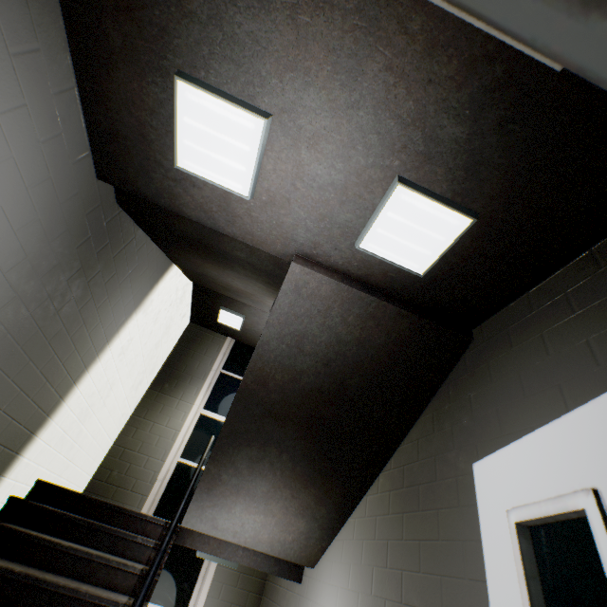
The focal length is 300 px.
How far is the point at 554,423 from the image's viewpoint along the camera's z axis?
783mm

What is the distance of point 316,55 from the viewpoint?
1369 mm

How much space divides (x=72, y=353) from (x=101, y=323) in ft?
1.28

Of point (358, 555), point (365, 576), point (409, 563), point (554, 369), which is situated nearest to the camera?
point (554, 369)

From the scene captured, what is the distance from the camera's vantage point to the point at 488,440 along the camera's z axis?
1829mm

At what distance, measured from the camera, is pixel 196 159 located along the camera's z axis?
182 cm

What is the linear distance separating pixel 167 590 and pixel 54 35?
6.09 metres

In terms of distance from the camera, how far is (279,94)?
151cm

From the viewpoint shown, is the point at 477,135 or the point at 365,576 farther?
the point at 365,576

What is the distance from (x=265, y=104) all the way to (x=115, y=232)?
1842 millimetres

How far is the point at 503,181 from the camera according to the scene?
1563 millimetres

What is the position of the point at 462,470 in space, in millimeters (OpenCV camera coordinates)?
(1008, 1062, 1926)

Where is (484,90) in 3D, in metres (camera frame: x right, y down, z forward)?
(0.79, -0.93, 1.32)

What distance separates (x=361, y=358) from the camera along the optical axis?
2.41 meters

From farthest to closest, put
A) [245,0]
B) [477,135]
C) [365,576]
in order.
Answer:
[365,576] > [477,135] > [245,0]

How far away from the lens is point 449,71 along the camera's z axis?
130cm

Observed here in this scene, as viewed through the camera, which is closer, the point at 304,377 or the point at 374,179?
the point at 374,179

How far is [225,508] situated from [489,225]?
337cm

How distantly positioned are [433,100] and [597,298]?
1291mm

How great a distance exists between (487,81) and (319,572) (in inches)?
165

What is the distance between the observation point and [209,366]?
6172 mm

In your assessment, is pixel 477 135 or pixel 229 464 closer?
pixel 477 135

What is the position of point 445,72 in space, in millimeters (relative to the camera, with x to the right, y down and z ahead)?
(611, -996, 1309)
